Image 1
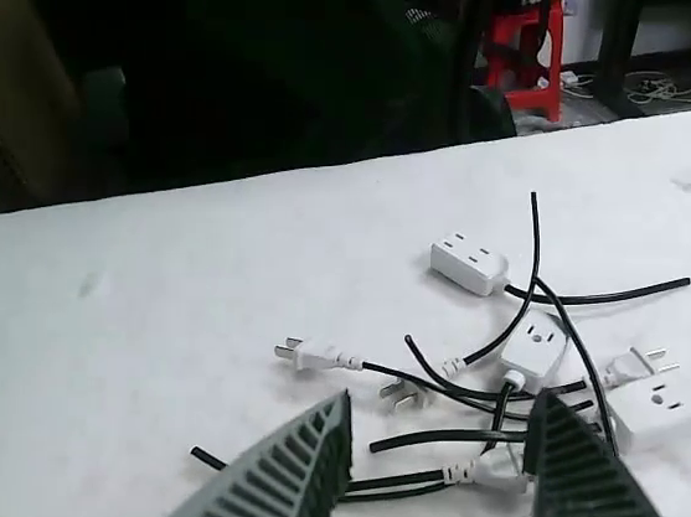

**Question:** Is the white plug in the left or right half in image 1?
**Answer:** right

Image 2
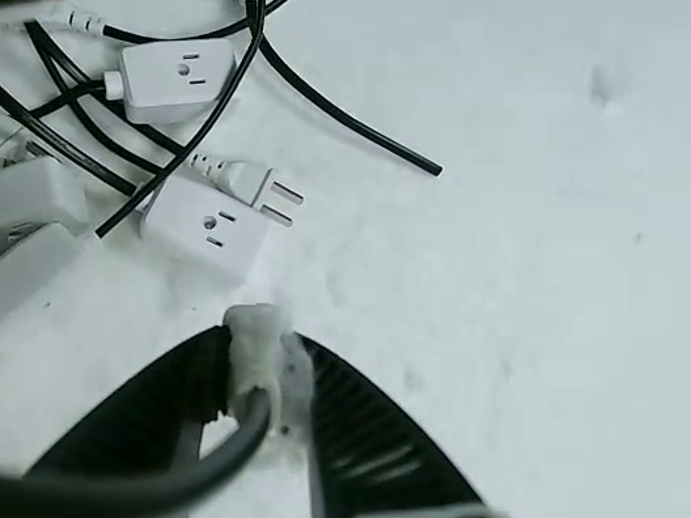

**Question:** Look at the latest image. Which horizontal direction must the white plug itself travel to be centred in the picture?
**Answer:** right

